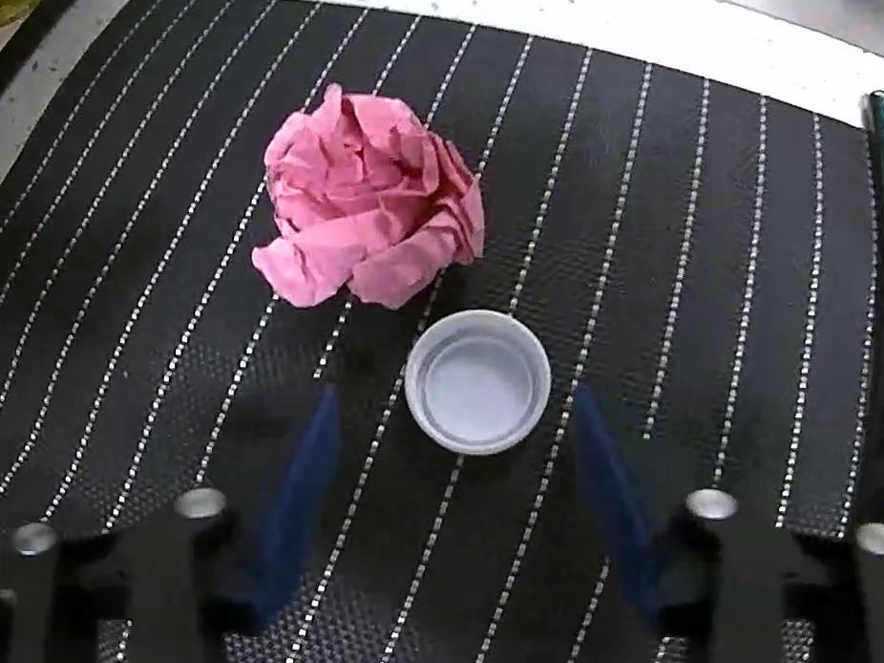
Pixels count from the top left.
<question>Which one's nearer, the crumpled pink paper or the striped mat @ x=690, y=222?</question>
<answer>the crumpled pink paper</answer>
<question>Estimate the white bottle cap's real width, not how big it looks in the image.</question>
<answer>3.2 centimeters</answer>
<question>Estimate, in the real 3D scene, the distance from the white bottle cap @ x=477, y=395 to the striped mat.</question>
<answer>7.7 centimeters</answer>
